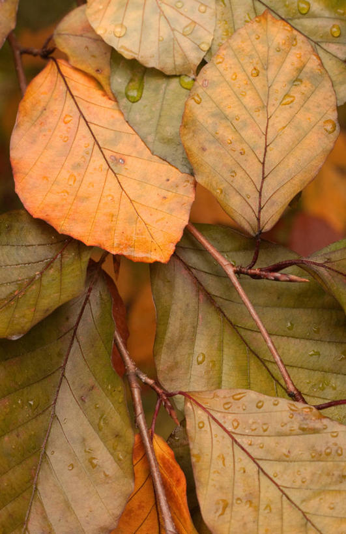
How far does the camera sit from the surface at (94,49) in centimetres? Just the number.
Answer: 28.5
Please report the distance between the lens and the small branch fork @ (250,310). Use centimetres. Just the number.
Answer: 26.9
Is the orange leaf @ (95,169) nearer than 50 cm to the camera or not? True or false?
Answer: true
